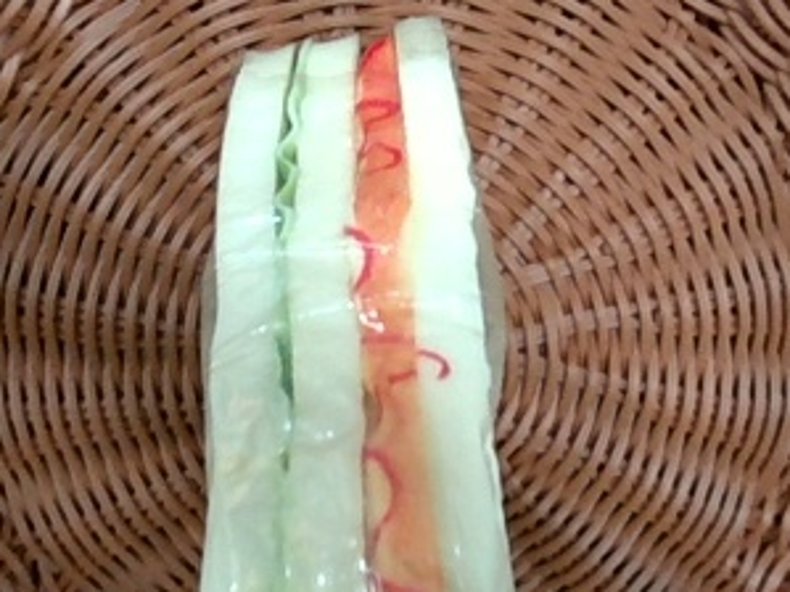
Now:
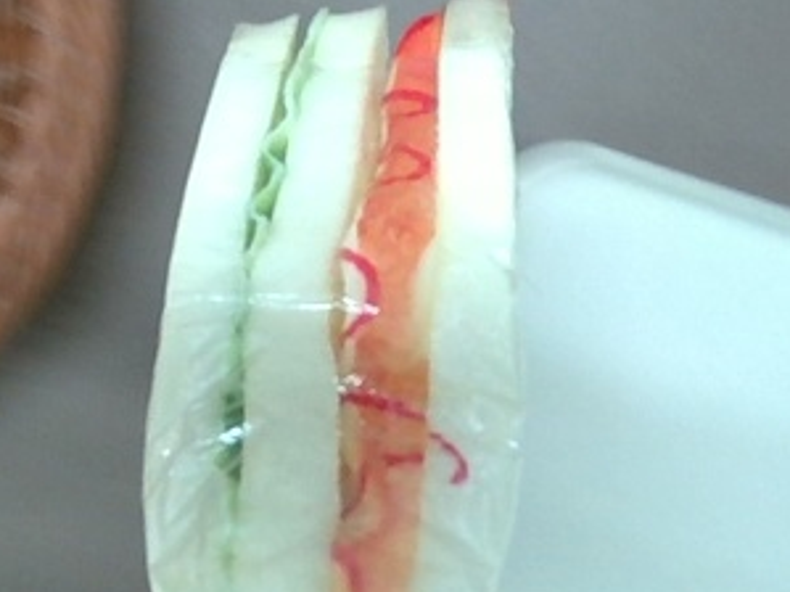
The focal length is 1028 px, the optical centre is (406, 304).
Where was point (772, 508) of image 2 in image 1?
out of view
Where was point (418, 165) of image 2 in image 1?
moved
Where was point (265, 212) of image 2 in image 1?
moved
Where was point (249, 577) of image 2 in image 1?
moved
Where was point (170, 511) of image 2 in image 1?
moved
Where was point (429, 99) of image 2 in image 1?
moved
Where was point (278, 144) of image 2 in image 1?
moved
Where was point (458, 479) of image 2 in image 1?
moved
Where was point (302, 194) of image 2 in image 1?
moved
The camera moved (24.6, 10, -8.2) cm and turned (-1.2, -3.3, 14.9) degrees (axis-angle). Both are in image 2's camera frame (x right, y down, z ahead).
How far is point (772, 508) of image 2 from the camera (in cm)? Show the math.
Same point in image 1: out of view, so can't triangulate
Estimated depth: about 37.7 cm
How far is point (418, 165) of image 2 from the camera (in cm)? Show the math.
Same point in image 1: it moved, so can't triangulate
Estimated depth: about 15.9 cm
